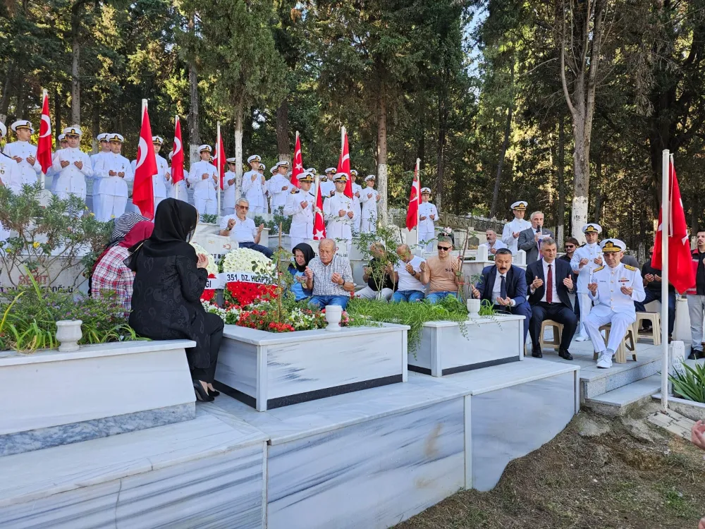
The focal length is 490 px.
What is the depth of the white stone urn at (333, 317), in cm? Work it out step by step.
Edges: (333, 304), (333, 330)
True span ≈ 20.0 cm
Span in the image = 330 − 304 = 26 px
Depth = focal length × true span / span in the image = 490 × 20.0 / 26 = 376.9 cm
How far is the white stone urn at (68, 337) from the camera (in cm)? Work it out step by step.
Edges: (68, 320), (68, 352)
True span ≈ 17.3 cm
Span in the image = 352 − 320 = 32 px
Depth = focal length × true span / span in the image = 490 × 17.3 / 32 = 264.9 cm
